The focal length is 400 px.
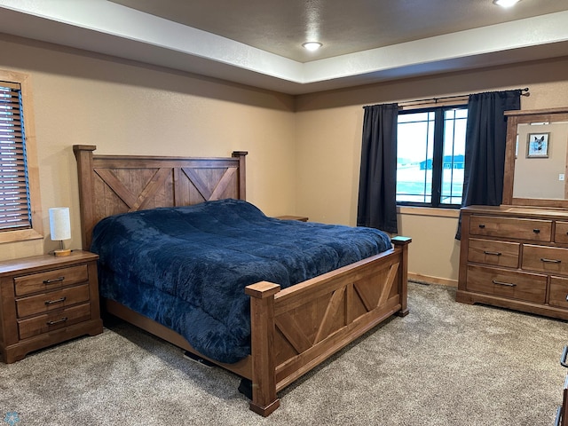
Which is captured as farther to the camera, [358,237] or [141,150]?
[141,150]

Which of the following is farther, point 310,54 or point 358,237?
point 310,54

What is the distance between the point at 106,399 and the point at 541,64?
460 cm

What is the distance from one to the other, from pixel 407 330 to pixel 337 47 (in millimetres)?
2903

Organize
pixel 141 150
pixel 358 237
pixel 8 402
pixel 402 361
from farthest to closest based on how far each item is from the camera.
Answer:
pixel 141 150, pixel 358 237, pixel 402 361, pixel 8 402

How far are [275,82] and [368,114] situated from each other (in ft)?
3.97

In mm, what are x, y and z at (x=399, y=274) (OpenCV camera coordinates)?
(1045, 556, 3586)

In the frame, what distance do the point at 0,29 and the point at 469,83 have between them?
4284mm

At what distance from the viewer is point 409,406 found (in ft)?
7.38

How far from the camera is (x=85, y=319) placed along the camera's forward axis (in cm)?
314

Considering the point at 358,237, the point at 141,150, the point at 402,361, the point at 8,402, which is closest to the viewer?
the point at 8,402

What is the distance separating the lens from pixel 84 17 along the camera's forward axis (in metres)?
2.90

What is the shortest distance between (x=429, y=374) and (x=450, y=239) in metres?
2.29

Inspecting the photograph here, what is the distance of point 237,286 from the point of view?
2.30 meters

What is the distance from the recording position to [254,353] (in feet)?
7.16

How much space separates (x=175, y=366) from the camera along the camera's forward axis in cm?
273

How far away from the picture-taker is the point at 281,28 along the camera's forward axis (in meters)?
3.60

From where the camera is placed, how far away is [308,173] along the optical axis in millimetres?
5695

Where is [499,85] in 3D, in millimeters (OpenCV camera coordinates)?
(2214, -1310, 4090)

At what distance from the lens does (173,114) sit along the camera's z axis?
165 inches

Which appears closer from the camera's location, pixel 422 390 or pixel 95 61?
pixel 422 390

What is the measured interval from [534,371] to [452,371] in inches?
21.5

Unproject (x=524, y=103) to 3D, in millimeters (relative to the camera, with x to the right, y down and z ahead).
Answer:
(2398, -1095, 3971)
